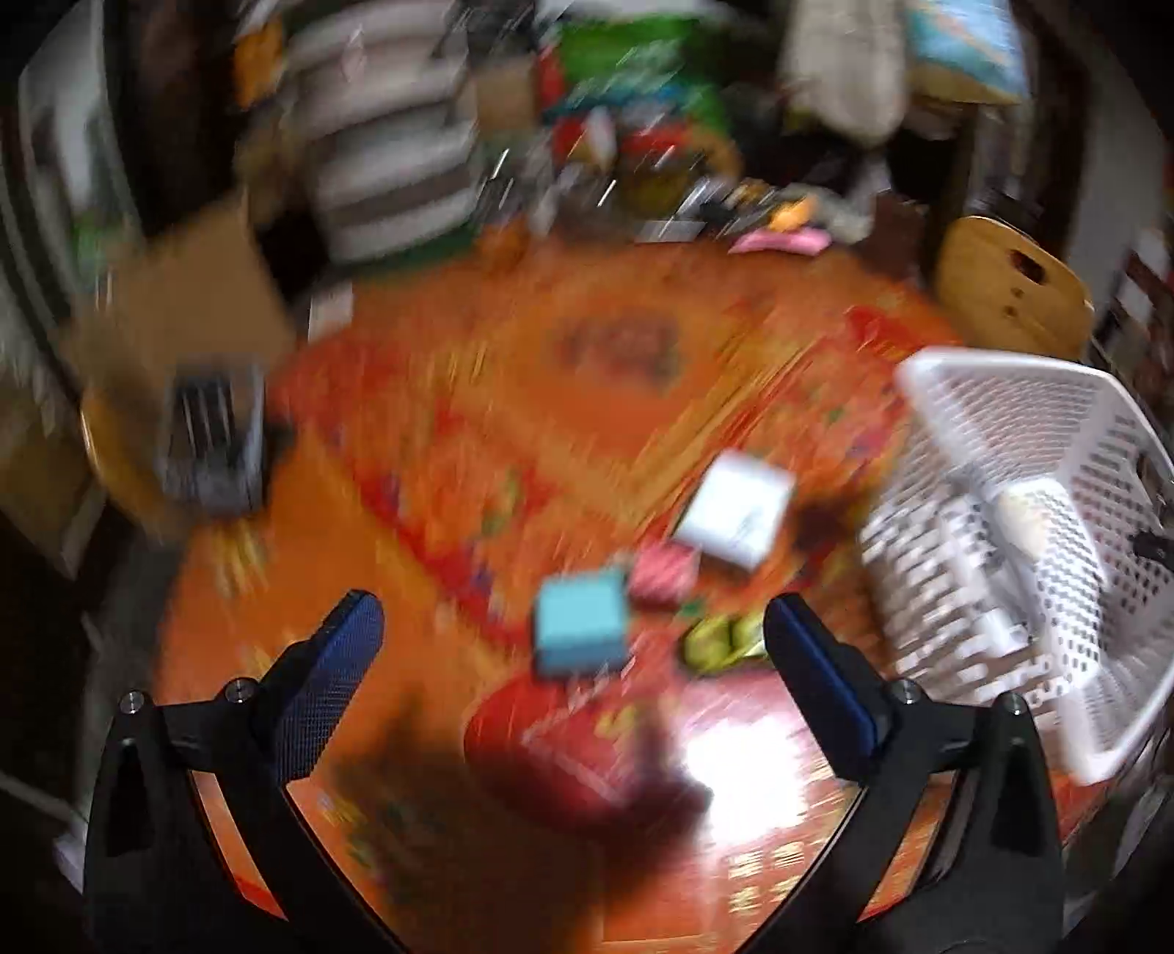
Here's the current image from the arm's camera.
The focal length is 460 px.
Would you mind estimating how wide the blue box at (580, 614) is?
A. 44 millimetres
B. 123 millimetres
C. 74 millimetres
A

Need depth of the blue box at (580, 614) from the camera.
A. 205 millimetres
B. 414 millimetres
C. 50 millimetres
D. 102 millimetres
A

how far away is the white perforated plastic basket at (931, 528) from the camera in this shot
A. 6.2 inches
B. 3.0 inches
A

